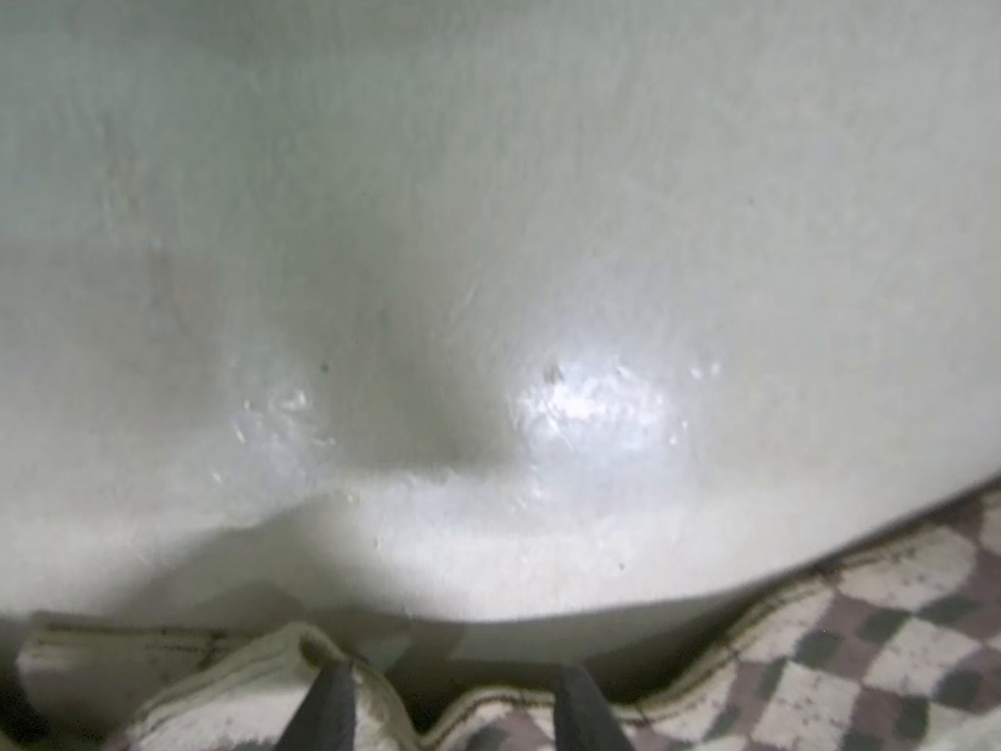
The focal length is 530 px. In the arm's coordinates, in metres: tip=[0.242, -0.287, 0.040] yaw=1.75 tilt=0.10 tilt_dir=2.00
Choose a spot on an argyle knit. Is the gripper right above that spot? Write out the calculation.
Argyle knit: pixel (889, 656)
Where the gripper would land: (460, 586)
Error right in the image ~ 0.111 m
Error up in the image ~ -0.031 m
Image right, in the arm's axes = (cos(yaw), sin(yaw)) = (cos(1.75), sin(1.75)) = (-0.178, 0.984)
Image up, in the arm's axes = (-sin(yaw), cos(yaw)) = (-0.984, -0.178)
Move = error right * image right + error up * image up = 0.111 * (-0.178, 0.984) + (-0.031) * (-0.984, -0.178) = (0.011, 0.115) m
Target = tip + move = (0.242, -0.287) + (0.011, 0.115) = (0.253, -0.172) m
Distance to move = sqrt(0.011**2 + 0.115**2) = 0.116 m
Lined up (within 0.02 m)? 0.116 >= 0.02, so no
